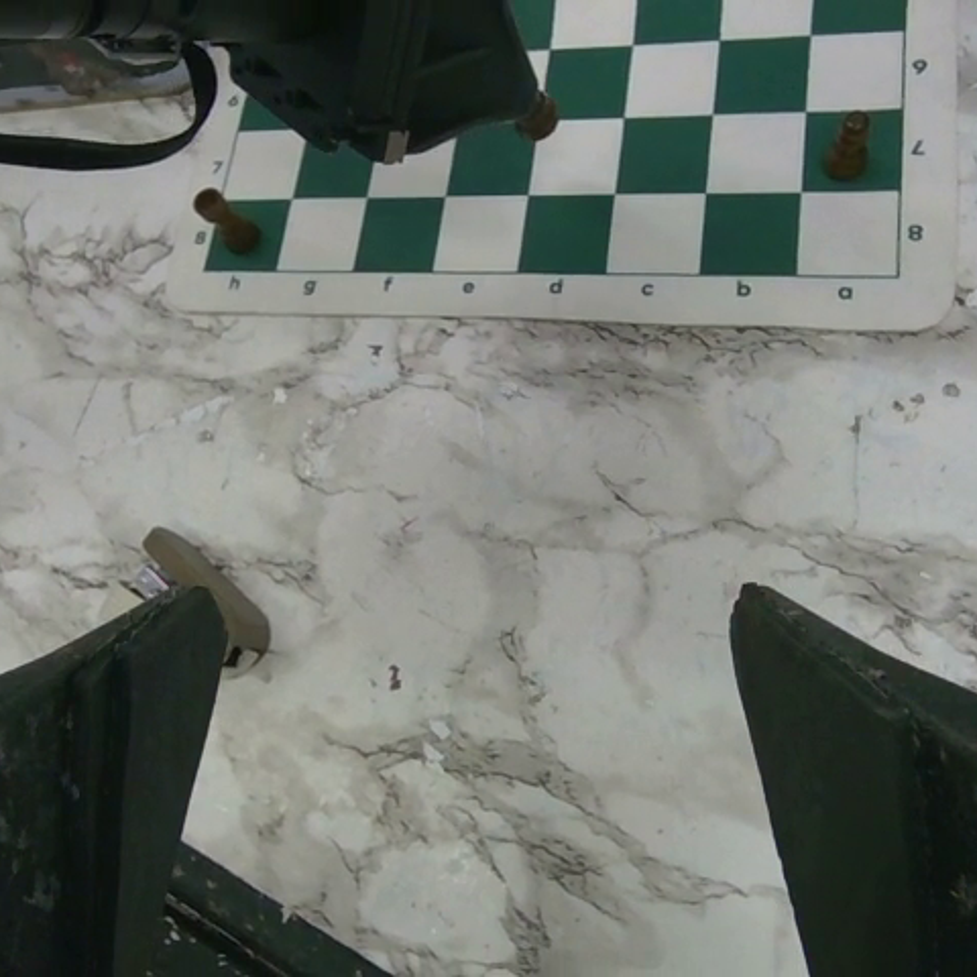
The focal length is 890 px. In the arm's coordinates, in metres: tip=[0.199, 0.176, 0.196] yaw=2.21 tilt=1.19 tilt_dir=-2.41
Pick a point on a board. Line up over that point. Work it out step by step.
Board: at (662, 218)
Going straight down, the gripper lands at: (606, 696)
Gap right in the image: about 0.032 m
Gap up in the image: about 0.189 m
Image right, in the arm's axes = (cos(yaw), sin(yaw)) = (cos(2.21), sin(2.21)) = (-0.597, 0.803)
Image up, in the arm's axes = (-sin(yaw), cos(yaw)) = (-0.803, -0.597)
Move = gap right * image right + gap up * image up = 0.032 * (-0.597, 0.803) + 0.189 * (-0.803, -0.597) = (-0.171, -0.087) m
New position = tip + move = (0.199, 0.176) + (-0.171, -0.087) = (0.028, 0.089) m
Distance to move = sqrt((-0.171)^2 + (-0.087)^2) = 0.192 m
Lined up to begin with (within 0.02 m)? 0.192 >= 0.02, so no
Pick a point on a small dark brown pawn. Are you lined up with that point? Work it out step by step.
Small dark brown pawn: at (237, 233)
Going straight down, the gripper lands at: (606, 696)
Gap right in the image: about -0.153 m
Gap up in the image: about 0.205 m
Image right, in the arm's axes = (cos(yaw), sin(yaw)) = (cos(2.21), sin(2.21)) = (-0.597, 0.803)
Image up, in the arm's axes = (-sin(yaw), cos(yaw)) = (-0.803, -0.597)
Move = gap right * image right + gap up * image up = -0.153 * (-0.597, 0.803) + 0.205 * (-0.803, -0.597) = (-0.073, -0.245) m
New position = tip + move = (0.199, 0.176) + (-0.073, -0.245) = (0.126, -0.069) m
Distance to move = sqrt((-0.073)^2 + (-0.245)^2) = 0.256 m
Lined up (within 0.02 m)? 0.256 >= 0.02, so no
